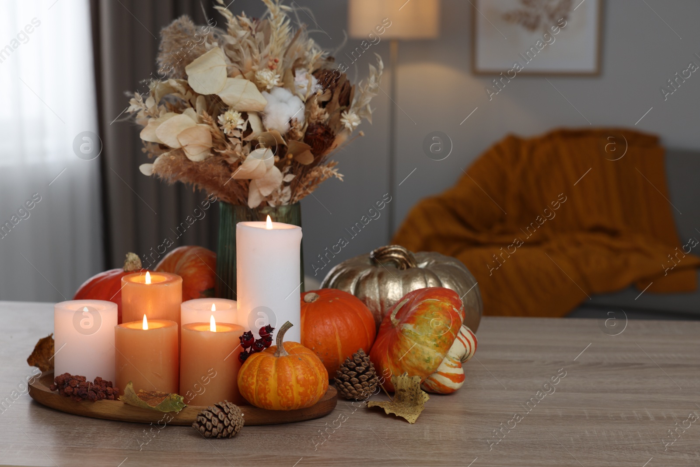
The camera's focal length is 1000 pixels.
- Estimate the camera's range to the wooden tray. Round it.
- 110 centimeters
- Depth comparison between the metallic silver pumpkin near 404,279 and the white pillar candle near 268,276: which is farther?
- The metallic silver pumpkin
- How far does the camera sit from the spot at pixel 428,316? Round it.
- 118 centimeters
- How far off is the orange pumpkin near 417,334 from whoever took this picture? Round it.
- 117 centimeters
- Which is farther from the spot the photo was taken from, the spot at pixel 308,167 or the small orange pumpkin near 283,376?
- The spot at pixel 308,167
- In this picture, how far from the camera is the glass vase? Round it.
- 128 centimeters
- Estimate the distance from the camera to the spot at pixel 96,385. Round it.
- 112 centimeters
